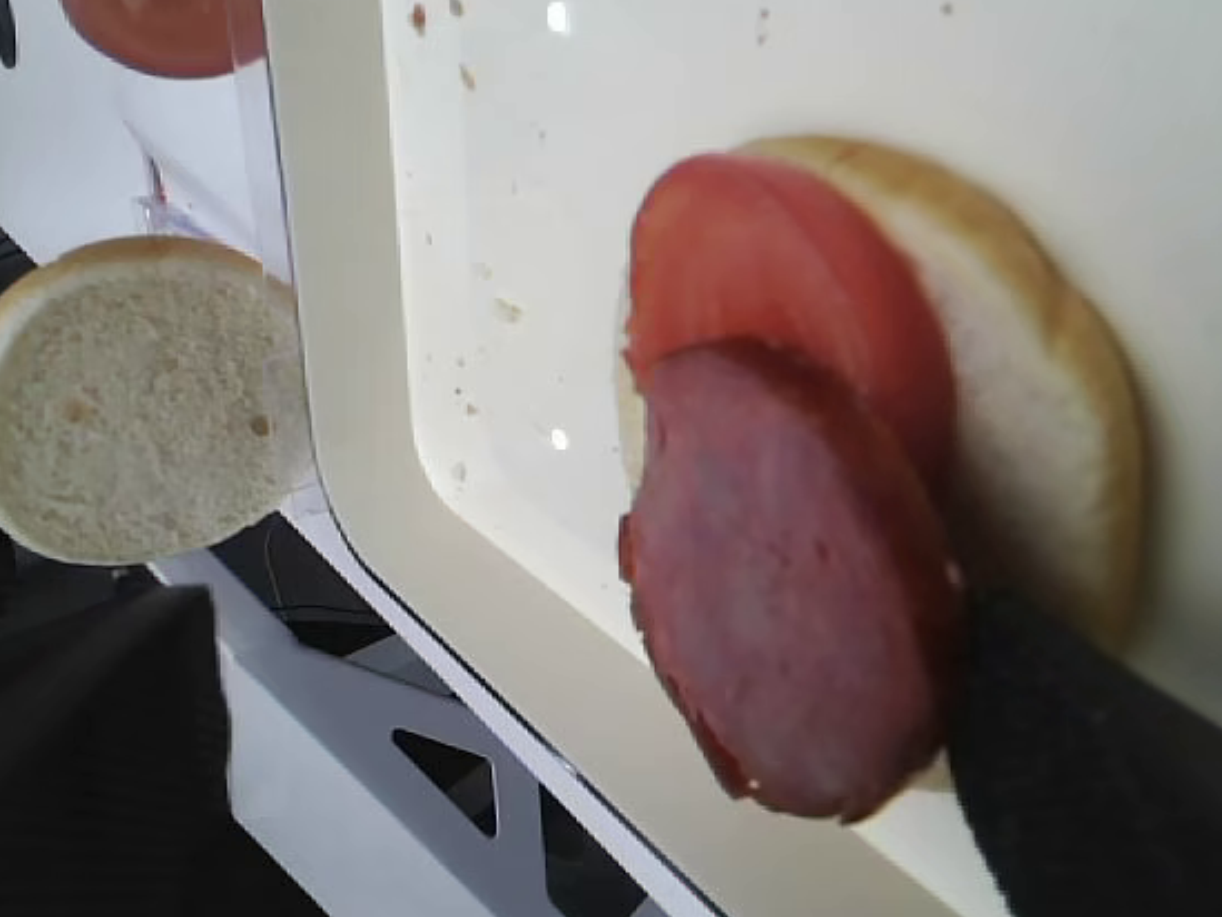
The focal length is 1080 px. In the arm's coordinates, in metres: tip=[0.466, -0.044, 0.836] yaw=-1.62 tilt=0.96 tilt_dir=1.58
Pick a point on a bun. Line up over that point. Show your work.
Bun: pixel (1042, 408)
Where the gripper would land: (752, 595)
Error right in the picture ~ 0.018 m
Error up in the picture ~ 0.026 m
Picture right, in the arm's axes = (cos(yaw), sin(yaw)) = (cos(-1.62), sin(-1.62)) = (-0.049, -0.999)
Picture up, in the arm's axes = (-sin(yaw), cos(yaw)) = (0.999, -0.049)
Move = error right * picture right + error up * picture up = 0.018 * (-0.049, -0.999) + 0.026 * (0.999, -0.049) = (0.025, -0.019) m
Target = tip + move = (0.466, -0.044) + (0.025, -0.019) = (0.491, -0.063) m
Length of the move = sqrt(0.025**2 + (-0.019)**2) = 0.031 m
Lined up before moving (within 0.02 m)? 0.031 >= 0.02, so no
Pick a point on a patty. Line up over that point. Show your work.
Patty: pixel (795, 582)
Where the gripper would land: (752, 595)
Error right in the picture ~ 0.006 m
Error up in the picture ~ 0.005 m
Picture right, in the arm's axes = (cos(yaw), sin(yaw)) = (cos(-1.62), sin(-1.62)) = (-0.049, -0.999)
Picture up, in the arm's axes = (-sin(yaw), cos(yaw)) = (0.999, -0.049)
Move = error right * picture right + error up * picture up = 0.006 * (-0.049, -0.999) + 0.005 * (0.999, -0.049) = (0.005, -0.006) m
Target = tip + move = (0.466, -0.044) + (0.005, -0.006) = (0.471, -0.050) m
Length of the move = sqrt(0.005**2 + (-0.006)**2) = 0.008 m
Lined up before moving (within 0.02 m)? 0.008 < 0.02, so yes
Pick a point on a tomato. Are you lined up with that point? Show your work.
Tomato: pixel (764, 281)
Where the gripper would land: (752, 595)
Error right in the picture ~ -0.016 m
Error up in the picture ~ 0.034 m
Picture right, in the arm's axes = (cos(yaw), sin(yaw)) = (cos(-1.62), sin(-1.62)) = (-0.049, -0.999)
Picture up, in the arm's axes = (-sin(yaw), cos(yaw)) = (0.999, -0.049)
Move = error right * picture right + error up * picture up = -0.016 * (-0.049, -0.999) + 0.034 * (0.999, -0.049) = (0.035, 0.014) m
Target = tip + move = (0.466, -0.044) + (0.035, 0.014) = (0.501, -0.030) m
Length of the move = sqrt(0.035**2 + 0.014**2) = 0.038 m
Lined up (within 0.02 m)? 0.038 >= 0.02, so no
